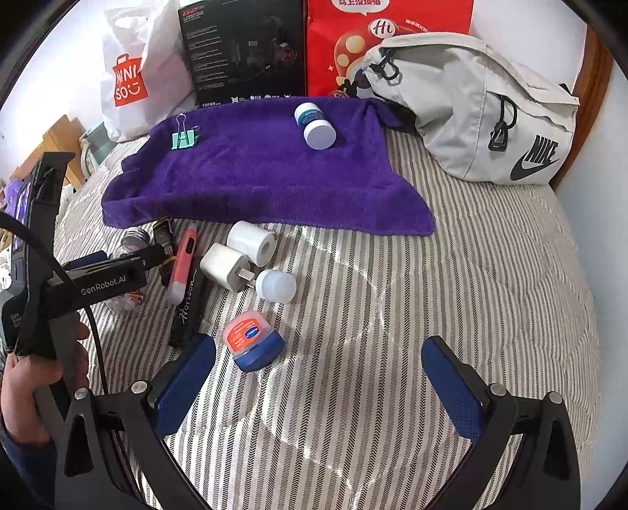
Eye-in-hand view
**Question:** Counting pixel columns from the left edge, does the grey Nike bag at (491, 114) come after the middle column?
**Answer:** yes

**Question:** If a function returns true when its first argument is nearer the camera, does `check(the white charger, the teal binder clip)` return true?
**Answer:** yes

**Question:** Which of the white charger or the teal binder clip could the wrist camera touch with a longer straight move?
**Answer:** the teal binder clip

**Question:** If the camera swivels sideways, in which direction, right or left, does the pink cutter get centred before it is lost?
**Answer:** left

